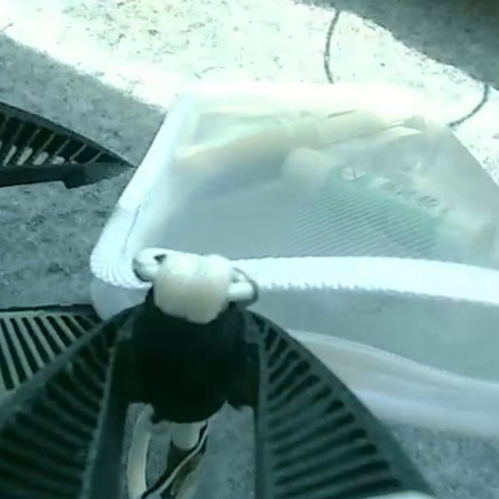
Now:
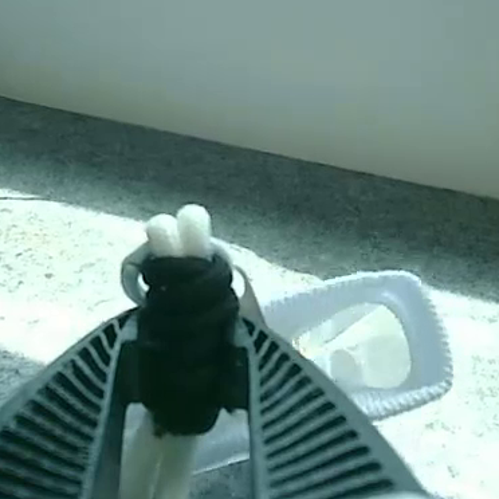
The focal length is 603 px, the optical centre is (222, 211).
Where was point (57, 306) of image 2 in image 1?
[160, 68]
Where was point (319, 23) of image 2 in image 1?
out of view
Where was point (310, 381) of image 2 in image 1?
on the gripper
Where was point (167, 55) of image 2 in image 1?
out of view
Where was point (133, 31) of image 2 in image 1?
out of view
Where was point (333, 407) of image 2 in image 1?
on the gripper
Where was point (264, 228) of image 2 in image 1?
[407, 5]
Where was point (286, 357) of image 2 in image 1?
on the gripper
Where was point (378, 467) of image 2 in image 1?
on the gripper
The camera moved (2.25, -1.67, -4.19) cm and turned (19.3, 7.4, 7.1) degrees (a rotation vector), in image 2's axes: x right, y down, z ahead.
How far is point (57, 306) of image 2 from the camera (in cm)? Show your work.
In image 1: (160, 68)
Lens distortion: small
Corrected for the turn = (160, 68) rotated by (-19.3, -7.4, -7.1) degrees = (77, 287)
Shift in x = 77 - 57 = 20 px
Pixels from centre = 77 - 222 = -145 px
Depth = (focal length * move right - pixels from centre * move ahead) / shift = (603 * 2.25 - (-145) * (-4.19)) / 20 = (1356.75 - 607.55) / 20 = 749.2 / 20 = 37.5 cm
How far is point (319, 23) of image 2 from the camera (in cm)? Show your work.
In image 1: out of view, so can't triangulate
Depth by eye ~ 45.4 cm
